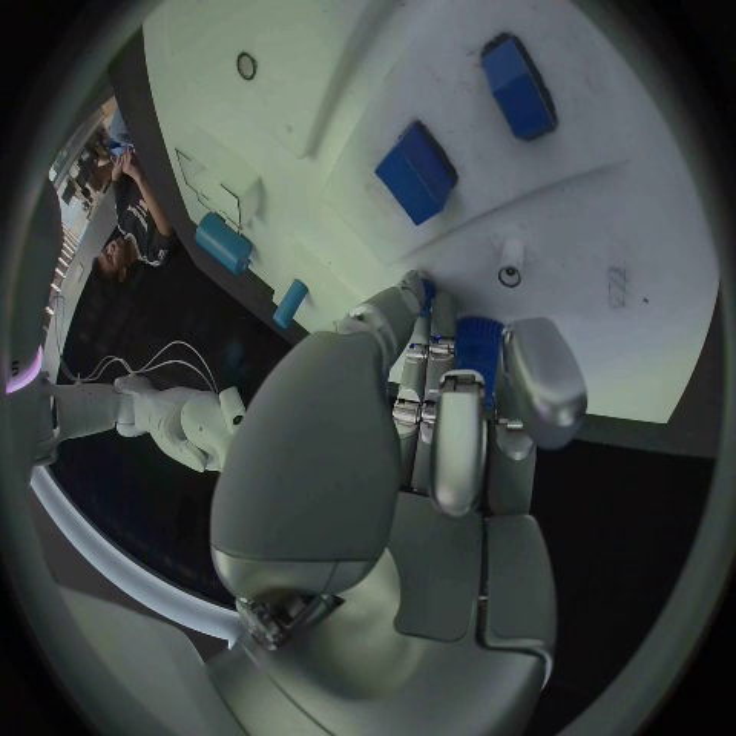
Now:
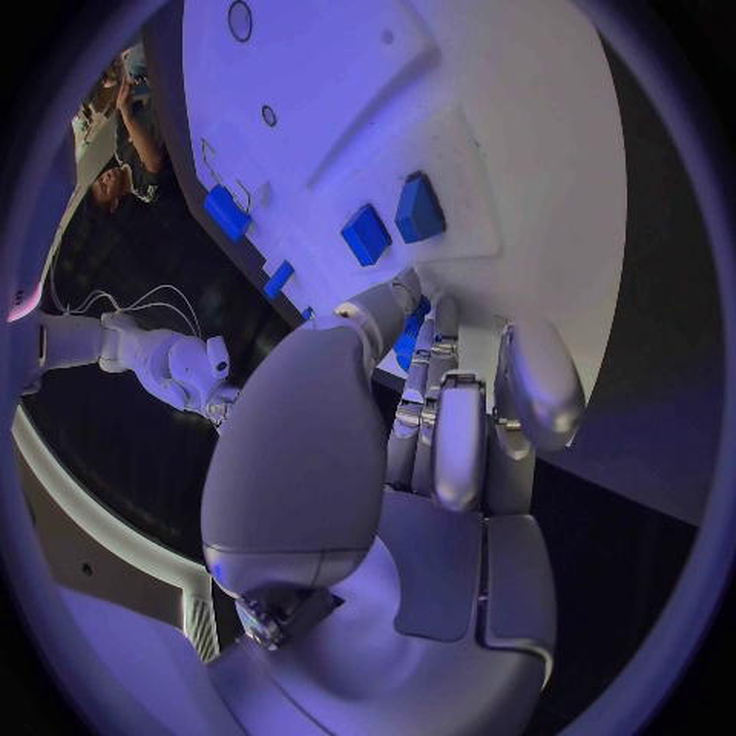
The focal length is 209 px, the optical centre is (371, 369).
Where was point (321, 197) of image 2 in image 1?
[331, 161]
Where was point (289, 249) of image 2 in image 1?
[297, 262]
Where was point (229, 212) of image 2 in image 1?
[223, 239]
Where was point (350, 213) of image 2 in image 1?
[383, 152]
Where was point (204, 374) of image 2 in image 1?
[220, 431]
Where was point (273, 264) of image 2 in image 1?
[282, 289]
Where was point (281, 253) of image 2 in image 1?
[289, 272]
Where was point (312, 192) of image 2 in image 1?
[317, 161]
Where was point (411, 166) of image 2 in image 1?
[486, 30]
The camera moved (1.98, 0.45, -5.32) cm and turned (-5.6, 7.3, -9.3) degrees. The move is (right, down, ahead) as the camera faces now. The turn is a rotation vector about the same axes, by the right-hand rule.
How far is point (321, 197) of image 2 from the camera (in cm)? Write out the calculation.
Match in image 1: (331, 161)
Lens distortion: too large to triangulate
Depth ≈ 12.4 cm
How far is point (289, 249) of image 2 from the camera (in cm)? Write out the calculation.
Match in image 1: (297, 262)
Lens distortion: too large to triangulate
Depth ≈ 20.4 cm
